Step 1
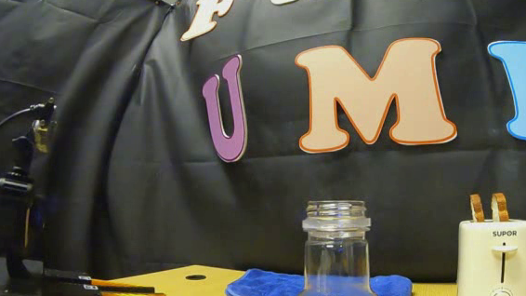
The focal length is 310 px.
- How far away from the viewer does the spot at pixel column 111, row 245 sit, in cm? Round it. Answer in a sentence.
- The camera is 99 centimetres from the spot at pixel column 111, row 245.
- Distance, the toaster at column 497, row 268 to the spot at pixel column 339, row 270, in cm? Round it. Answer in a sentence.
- The distance is about 31 centimetres.
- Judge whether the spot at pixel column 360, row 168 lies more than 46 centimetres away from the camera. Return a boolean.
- True
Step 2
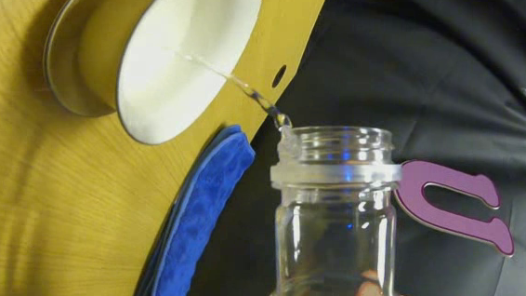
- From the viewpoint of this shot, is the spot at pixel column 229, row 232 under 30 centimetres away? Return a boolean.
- False
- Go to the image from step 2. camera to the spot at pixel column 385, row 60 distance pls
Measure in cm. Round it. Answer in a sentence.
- The camera is 78 centimetres from the spot at pixel column 385, row 60.
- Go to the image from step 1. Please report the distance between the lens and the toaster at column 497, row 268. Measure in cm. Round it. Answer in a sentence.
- That's 27 centimetres.
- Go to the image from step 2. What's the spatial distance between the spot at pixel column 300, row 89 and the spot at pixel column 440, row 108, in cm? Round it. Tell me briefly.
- Best guess: 40 centimetres.
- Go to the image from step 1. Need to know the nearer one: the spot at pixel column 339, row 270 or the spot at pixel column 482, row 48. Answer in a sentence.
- The spot at pixel column 339, row 270 is closest.
